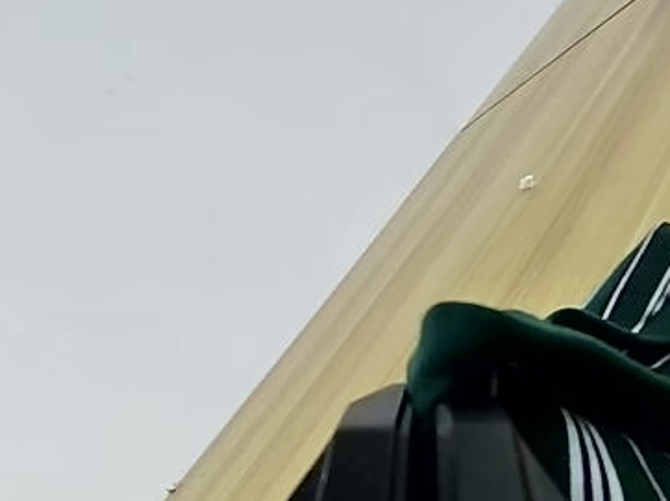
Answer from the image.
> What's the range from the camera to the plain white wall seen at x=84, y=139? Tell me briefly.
That's 73.7 centimeters.
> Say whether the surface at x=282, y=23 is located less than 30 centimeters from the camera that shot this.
nope
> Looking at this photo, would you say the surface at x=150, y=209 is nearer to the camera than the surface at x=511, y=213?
nope
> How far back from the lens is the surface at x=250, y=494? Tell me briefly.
Roughly 52.1 centimeters from the viewpoint.
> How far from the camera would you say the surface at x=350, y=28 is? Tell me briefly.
Maybe 86.8 centimeters.
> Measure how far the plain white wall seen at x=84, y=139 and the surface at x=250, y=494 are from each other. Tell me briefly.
Just about 46.7 centimeters.
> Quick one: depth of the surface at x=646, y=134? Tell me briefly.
Maybe 45.3 centimeters.
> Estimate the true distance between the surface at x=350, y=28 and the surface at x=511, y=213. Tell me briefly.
Best guess: 44.4 centimeters.
